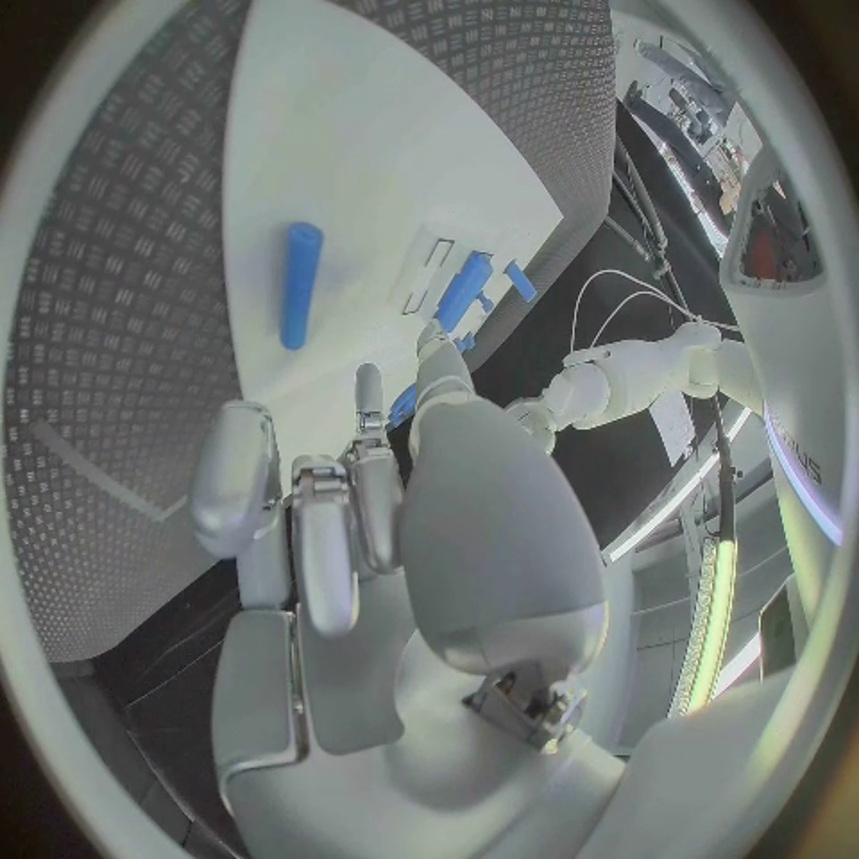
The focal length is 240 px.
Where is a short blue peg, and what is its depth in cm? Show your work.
Location: (299, 285)
Edges: (294, 350), (305, 221)
Apparent span = sqrt((305 - 294)^2 + (350 - 221)^2) = 129 px
Physical span: about 5.0 cm
Depth = focal length * physical span / apparent span = 240 * 5.0 / 129 = 9.3 cm
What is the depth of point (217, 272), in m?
0.069
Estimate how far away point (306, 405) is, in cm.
19.5
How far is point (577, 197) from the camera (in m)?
0.242
